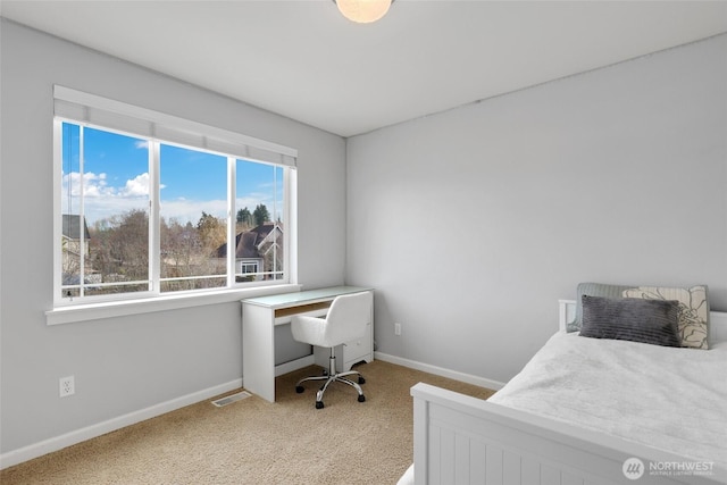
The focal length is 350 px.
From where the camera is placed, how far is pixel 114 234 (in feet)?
8.00

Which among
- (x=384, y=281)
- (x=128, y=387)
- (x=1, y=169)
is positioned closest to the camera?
(x=1, y=169)

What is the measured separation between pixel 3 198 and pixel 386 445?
2580mm

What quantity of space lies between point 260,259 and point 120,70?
1.77 metres

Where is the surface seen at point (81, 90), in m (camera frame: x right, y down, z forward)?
(-1.75, -0.94, 2.19)

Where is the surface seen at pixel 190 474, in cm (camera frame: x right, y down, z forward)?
(-92, 123, 187)

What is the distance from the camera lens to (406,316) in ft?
11.6

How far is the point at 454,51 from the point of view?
2268 millimetres

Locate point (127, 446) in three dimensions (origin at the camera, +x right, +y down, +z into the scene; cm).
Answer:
(-141, 122, 211)

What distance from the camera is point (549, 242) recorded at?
2.71m

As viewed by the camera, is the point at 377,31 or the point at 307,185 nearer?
the point at 377,31

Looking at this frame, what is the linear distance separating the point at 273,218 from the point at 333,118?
1.14 metres

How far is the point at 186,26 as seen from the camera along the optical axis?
2002mm

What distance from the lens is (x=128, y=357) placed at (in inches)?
93.3

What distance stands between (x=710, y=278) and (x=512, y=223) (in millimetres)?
1214

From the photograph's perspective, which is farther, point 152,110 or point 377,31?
point 152,110

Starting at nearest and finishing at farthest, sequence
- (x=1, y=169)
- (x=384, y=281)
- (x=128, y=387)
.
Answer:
(x=1, y=169) < (x=128, y=387) < (x=384, y=281)

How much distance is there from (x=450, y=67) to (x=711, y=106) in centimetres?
159

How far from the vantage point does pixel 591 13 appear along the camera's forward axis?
74.9 inches

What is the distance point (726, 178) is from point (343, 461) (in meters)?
2.78

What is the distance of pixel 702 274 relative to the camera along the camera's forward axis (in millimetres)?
2162

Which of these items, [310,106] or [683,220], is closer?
[683,220]

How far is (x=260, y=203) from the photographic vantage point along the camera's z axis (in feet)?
11.1
